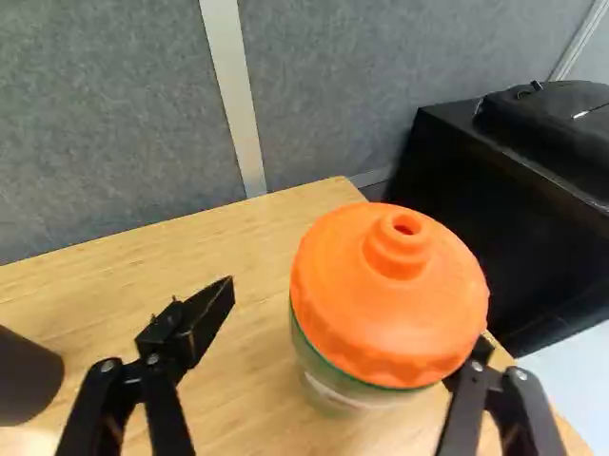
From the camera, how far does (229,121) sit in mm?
340

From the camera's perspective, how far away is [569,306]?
31.6cm

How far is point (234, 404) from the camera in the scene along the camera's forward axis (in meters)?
0.212

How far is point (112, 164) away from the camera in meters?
0.313

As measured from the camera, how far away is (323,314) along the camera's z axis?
7.1 cm

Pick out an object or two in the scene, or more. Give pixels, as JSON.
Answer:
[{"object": "green bottle", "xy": [389, 295]}]

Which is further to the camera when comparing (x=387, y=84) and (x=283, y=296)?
(x=387, y=84)

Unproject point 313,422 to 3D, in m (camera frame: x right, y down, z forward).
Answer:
(0.001, 0.169, 0.204)

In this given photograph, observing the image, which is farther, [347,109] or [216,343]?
[347,109]

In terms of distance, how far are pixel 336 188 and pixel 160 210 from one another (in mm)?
321

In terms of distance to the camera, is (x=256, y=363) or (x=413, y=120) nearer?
(x=256, y=363)

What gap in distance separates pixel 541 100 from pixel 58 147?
0.729 metres

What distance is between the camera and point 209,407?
210 millimetres

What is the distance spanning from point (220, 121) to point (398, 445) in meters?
0.439

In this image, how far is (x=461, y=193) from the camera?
0.433 metres

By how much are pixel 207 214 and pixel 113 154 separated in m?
0.145

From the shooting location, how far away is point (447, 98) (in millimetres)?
493

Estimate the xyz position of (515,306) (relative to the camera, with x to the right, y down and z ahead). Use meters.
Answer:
(0.359, 0.122, 0.394)
